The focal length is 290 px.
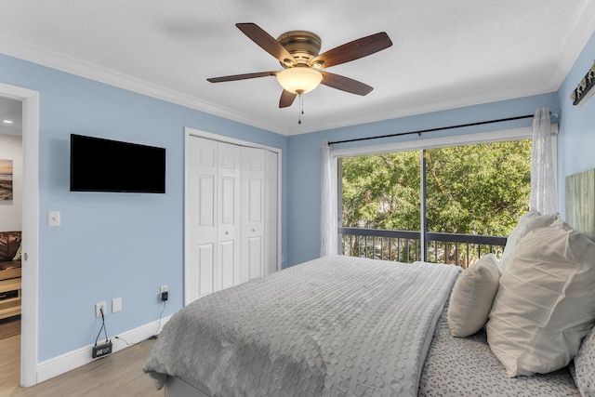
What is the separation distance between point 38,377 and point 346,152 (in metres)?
3.79

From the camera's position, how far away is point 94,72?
251 centimetres

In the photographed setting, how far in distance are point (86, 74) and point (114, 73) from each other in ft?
0.69

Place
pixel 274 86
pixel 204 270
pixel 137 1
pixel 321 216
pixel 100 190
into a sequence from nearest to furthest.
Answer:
pixel 137 1, pixel 100 190, pixel 274 86, pixel 204 270, pixel 321 216

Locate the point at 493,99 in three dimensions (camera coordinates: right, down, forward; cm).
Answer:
(207, -104, 310)

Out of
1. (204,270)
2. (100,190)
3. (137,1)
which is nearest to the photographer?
(137,1)

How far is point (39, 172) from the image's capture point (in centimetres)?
224

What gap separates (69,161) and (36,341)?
1.41 m

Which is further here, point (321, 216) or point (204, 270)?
point (321, 216)

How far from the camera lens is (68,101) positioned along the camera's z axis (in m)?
2.40

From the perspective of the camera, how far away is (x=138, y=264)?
9.39ft

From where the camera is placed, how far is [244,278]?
13.3 feet

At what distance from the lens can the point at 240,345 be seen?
138 cm

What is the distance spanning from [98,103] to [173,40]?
3.38 feet

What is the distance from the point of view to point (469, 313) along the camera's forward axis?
1.26 metres

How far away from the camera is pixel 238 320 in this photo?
149cm

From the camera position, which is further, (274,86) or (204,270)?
(204,270)

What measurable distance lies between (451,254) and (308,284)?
9.02 feet

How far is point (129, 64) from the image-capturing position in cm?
247

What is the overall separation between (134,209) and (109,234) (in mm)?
316

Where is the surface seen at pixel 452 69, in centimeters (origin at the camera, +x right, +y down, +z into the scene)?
(135, -113, 255)

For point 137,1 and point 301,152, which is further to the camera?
point 301,152

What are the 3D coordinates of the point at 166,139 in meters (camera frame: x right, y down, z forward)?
(-1.39, -0.62, 3.11)
